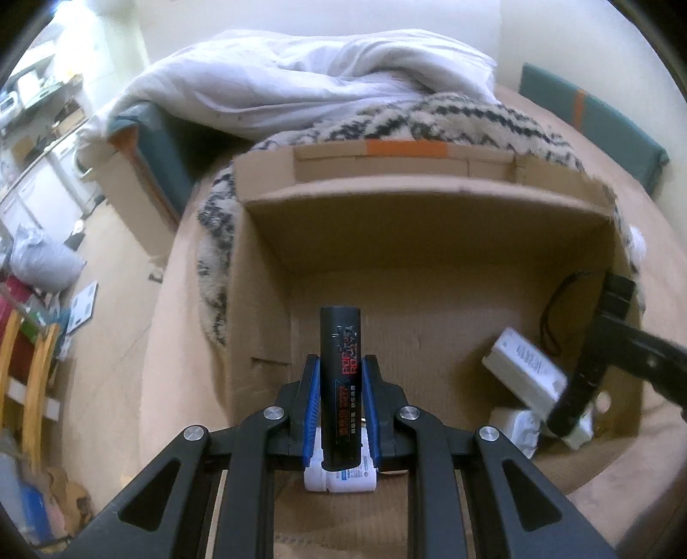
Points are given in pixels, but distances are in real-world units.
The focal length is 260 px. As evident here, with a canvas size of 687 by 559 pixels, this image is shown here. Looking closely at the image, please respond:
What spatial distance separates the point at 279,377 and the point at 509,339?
17.9 centimetres

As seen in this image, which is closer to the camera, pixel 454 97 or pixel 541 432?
pixel 541 432

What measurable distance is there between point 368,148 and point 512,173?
7.60 inches

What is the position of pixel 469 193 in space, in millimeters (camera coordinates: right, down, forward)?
(72, -55, 128)

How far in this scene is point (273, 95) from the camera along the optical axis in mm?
338

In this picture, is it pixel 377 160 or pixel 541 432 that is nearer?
pixel 541 432

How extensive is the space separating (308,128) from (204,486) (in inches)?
18.69

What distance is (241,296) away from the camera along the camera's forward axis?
0.129 meters

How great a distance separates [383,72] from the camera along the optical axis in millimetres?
444

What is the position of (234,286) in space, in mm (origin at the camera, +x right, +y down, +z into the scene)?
(-52, -3, 123)

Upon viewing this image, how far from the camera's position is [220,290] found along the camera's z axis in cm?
20.4

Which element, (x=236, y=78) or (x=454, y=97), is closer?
(x=236, y=78)

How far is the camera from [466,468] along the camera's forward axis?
63 millimetres

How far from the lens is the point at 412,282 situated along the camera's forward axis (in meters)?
0.223

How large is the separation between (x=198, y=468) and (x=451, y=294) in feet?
0.716

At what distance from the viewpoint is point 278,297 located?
0.192 m

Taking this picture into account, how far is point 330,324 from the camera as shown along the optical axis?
0.384 ft

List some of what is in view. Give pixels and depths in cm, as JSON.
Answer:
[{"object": "black printed cylinder", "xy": [340, 387], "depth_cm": 10.9}, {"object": "open cardboard box", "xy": [421, 189], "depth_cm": 13.0}, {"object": "small white adapter", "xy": [515, 430], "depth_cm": 14.3}, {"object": "white bottle", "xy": [344, 477], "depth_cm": 14.0}]
